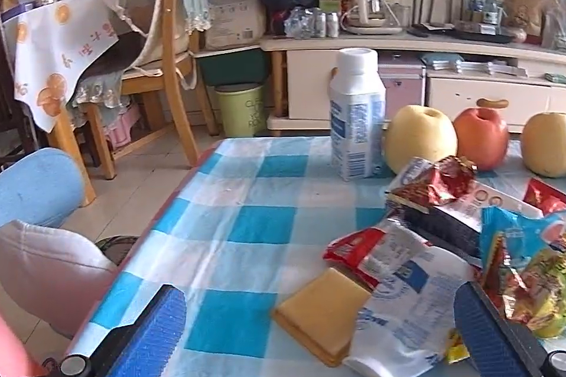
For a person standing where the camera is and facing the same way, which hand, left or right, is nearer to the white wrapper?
right

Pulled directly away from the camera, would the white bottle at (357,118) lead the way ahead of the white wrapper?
yes

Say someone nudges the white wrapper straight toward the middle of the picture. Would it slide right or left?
left

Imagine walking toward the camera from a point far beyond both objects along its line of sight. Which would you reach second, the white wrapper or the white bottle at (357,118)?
the white wrapper

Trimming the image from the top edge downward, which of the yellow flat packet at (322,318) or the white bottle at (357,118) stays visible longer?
the yellow flat packet

